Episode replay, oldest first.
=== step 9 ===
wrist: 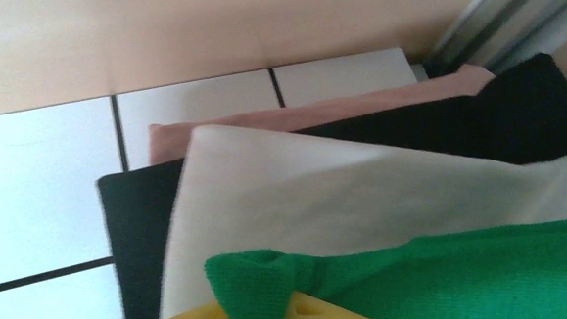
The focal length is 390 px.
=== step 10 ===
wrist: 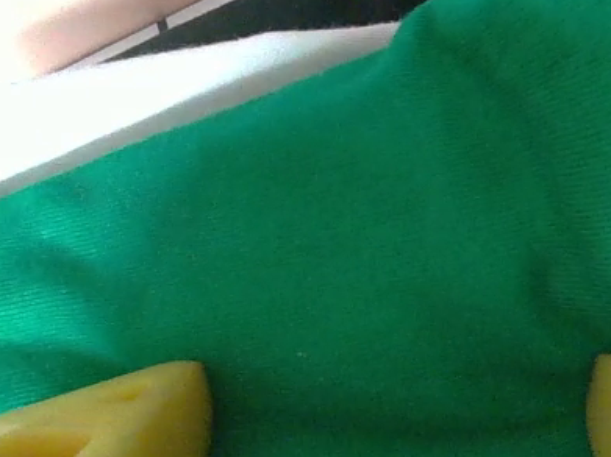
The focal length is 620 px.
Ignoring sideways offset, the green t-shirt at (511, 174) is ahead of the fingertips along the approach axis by 0.008 metres.
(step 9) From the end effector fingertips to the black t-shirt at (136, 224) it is 0.075 metres.
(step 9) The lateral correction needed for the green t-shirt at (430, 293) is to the right.
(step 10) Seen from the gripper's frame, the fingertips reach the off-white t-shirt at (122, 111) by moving 0.049 metres left, 0.032 metres up and 0.034 metres forward.
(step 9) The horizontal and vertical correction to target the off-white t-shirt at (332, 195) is 0.026 metres right and 0.003 metres up.
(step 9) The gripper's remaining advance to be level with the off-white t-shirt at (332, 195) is 0.050 metres.
